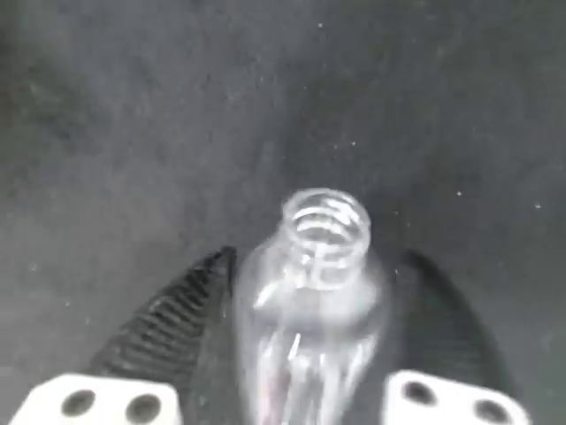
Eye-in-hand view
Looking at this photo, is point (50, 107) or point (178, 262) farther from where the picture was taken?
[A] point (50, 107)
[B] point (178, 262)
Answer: [B]
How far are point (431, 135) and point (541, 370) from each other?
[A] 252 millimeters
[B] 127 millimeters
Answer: [B]
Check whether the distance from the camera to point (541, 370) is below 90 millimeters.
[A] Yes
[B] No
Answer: [B]
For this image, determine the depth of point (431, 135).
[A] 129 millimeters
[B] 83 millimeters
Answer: [A]
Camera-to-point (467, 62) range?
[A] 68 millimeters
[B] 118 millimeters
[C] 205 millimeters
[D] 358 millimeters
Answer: [B]
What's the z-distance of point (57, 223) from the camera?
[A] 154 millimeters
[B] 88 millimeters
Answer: [A]
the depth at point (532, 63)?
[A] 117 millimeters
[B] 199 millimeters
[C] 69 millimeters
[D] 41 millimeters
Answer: [A]
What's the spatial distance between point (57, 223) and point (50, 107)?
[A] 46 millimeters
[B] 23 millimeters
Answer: [A]
